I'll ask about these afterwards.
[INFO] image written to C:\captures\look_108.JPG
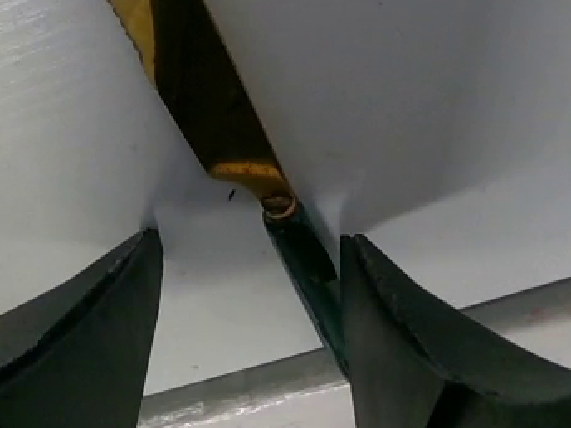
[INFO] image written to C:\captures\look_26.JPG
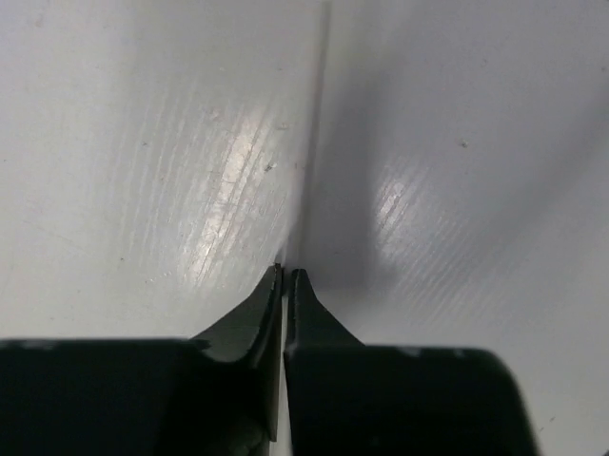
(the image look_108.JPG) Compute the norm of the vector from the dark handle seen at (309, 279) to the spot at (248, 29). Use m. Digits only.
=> 0.069
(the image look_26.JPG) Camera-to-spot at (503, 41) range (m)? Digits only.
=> 0.110
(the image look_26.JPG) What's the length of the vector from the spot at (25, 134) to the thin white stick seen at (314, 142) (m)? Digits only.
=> 0.108
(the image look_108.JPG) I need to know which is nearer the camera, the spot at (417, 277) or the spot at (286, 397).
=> spot at (417, 277)
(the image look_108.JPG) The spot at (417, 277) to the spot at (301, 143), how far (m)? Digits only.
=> 0.060
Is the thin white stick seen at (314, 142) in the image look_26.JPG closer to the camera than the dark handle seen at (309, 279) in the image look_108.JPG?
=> Yes
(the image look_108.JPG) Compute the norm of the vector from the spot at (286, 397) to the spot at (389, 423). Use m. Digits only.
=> 0.123
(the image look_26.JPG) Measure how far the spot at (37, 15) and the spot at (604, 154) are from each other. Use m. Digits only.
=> 0.190
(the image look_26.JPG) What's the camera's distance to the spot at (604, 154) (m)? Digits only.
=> 0.120
